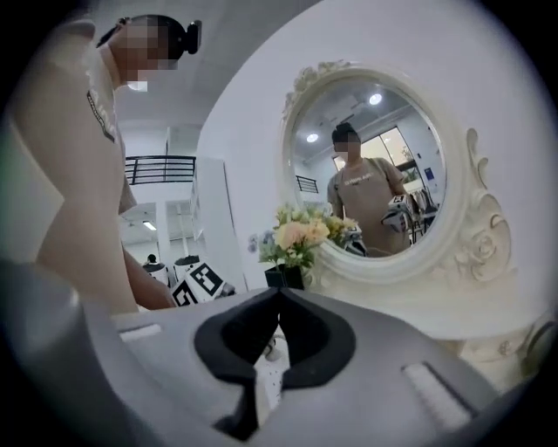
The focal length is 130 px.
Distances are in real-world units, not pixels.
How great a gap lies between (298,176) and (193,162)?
154.81 inches

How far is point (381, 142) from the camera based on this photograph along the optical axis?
0.875 ft

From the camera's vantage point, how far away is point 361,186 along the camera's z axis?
12.97 inches

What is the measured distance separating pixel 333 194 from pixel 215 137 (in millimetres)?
1706

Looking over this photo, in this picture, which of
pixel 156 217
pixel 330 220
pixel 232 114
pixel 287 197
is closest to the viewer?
pixel 330 220

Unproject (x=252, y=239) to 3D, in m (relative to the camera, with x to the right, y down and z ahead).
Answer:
(-0.121, 0.073, 0.586)

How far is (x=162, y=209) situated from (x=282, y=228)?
3.315m

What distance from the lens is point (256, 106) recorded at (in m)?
0.640

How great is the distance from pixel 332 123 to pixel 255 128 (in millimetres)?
506

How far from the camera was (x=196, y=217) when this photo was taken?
139.8cm

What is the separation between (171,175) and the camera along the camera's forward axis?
2705 mm

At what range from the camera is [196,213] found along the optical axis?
1.317 m

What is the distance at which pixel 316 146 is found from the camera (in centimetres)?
41.6

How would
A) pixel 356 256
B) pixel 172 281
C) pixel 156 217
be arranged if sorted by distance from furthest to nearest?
pixel 156 217 > pixel 172 281 > pixel 356 256

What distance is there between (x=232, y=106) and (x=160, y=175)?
2982mm

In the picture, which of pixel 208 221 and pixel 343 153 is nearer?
pixel 343 153

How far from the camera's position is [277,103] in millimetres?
502

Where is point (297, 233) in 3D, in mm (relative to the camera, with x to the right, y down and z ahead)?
(47, 26, 334)

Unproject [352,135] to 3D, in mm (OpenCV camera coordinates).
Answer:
(218, -261, 321)

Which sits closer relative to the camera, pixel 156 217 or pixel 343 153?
pixel 343 153

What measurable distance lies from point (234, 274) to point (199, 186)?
0.797 meters

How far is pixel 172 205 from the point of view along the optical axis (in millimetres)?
2730

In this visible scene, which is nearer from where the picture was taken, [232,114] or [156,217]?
[232,114]
